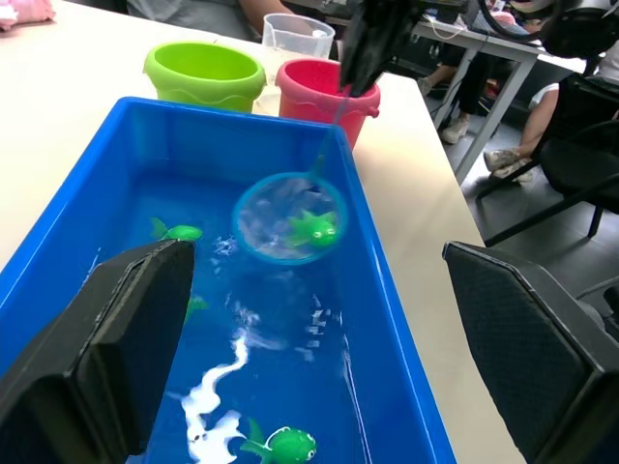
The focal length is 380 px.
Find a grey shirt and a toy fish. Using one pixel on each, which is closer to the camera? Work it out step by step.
Grey shirt: pixel (220, 16), depth ~ 93.0 cm
Toy fish: pixel (316, 231), depth ~ 26.5 cm
Depths: 26.5 < 93.0
Answer: toy fish
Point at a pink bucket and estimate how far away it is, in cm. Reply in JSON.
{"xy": [312, 101], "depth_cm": 33.8}
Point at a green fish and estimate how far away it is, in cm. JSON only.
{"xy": [288, 445], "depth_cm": 19.1}
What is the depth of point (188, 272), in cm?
9.5
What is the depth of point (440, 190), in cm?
46.3
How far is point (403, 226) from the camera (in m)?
0.39
